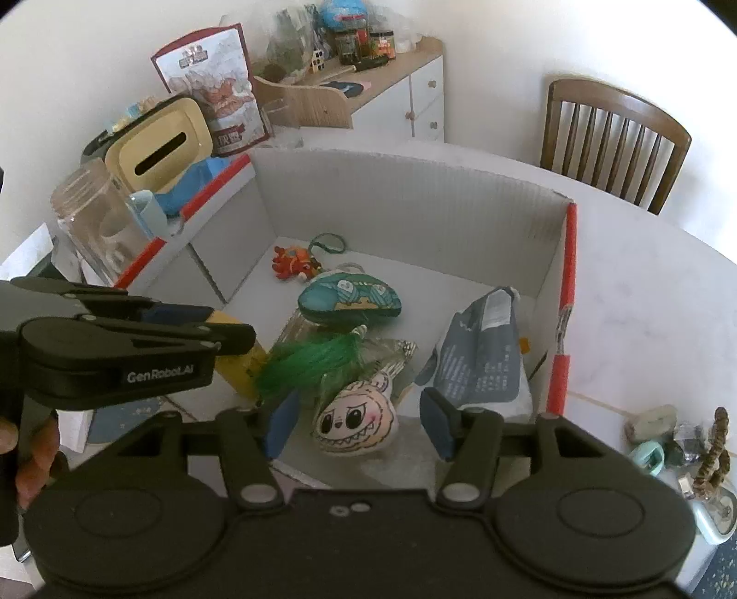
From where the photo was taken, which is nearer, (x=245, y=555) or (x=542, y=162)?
(x=245, y=555)

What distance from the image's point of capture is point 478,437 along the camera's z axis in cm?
7.7

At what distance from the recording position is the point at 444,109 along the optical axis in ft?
3.186

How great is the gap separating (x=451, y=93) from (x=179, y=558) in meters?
1.190

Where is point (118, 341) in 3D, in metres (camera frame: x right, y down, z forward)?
(-0.088, 0.010, 0.101)

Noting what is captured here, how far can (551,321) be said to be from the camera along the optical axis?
17.2 cm

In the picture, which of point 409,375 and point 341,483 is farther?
point 409,375

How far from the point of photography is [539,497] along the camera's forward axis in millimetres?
50

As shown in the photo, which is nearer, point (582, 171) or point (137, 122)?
point (137, 122)

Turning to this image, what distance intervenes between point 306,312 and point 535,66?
1.012 m

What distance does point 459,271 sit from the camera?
0.950ft

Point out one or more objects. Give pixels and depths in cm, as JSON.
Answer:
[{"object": "plush face toy", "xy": [355, 422], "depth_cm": 17.2}]

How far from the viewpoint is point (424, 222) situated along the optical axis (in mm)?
268

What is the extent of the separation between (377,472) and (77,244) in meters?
0.287

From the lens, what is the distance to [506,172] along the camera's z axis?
39.1 cm

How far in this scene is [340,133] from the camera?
1.655ft

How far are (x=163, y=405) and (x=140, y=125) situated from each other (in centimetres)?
37.4

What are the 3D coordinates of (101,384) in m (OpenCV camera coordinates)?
(-0.087, 0.023, 0.089)
